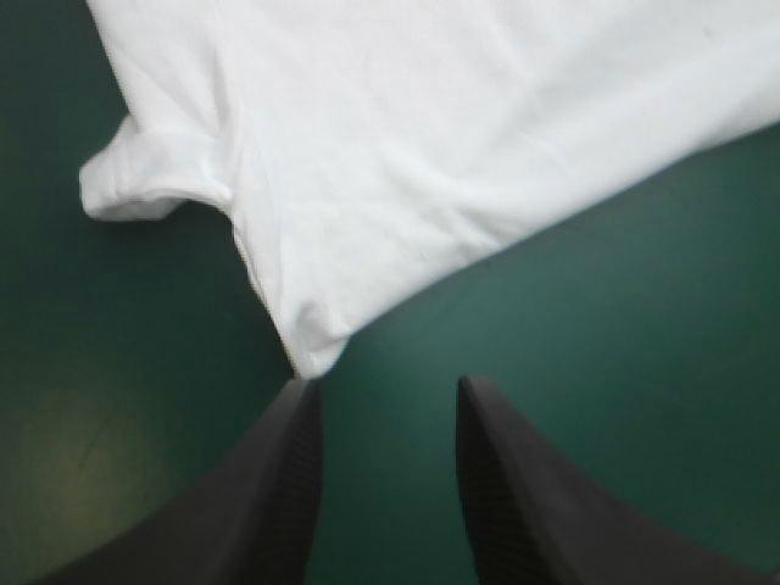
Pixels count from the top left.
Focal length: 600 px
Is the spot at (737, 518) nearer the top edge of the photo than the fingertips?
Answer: No.
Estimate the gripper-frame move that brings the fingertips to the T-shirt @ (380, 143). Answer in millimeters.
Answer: 2 millimeters left, 26 millimeters up and 172 millimeters forward.
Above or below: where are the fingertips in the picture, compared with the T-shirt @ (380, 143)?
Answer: Below.
